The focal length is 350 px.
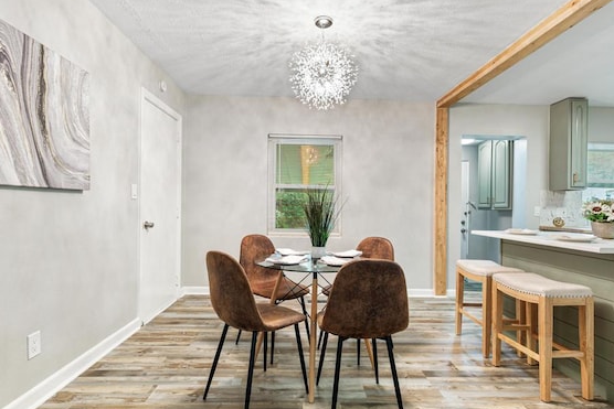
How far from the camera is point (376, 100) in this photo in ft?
14.1

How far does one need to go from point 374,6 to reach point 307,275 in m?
2.85

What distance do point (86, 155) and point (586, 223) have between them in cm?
548

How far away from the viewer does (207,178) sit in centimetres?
427

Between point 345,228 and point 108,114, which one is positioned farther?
point 345,228

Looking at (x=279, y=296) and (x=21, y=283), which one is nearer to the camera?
(x=21, y=283)

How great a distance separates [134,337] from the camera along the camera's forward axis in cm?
290

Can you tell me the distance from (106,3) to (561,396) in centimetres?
374

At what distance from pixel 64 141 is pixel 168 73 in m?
1.84

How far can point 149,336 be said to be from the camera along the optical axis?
293 centimetres

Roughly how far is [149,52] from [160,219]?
5.12ft

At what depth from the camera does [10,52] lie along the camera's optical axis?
1680 millimetres

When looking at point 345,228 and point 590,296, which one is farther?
point 345,228

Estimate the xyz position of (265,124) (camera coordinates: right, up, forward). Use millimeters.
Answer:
(-494, 972, 4297)

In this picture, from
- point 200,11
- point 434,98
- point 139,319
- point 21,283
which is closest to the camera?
point 21,283

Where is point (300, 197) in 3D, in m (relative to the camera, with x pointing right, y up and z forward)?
(-0.07, 0.08, 4.40)

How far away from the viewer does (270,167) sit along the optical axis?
436cm

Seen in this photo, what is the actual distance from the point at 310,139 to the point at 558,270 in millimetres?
2895

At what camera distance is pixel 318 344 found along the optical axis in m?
2.69

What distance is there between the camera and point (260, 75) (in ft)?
11.7

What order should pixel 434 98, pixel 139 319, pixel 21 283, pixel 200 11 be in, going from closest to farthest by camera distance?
pixel 21 283, pixel 200 11, pixel 139 319, pixel 434 98

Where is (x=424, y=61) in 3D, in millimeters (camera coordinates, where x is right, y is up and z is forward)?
(1060, 1290, 3161)

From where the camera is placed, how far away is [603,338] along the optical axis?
1.98m
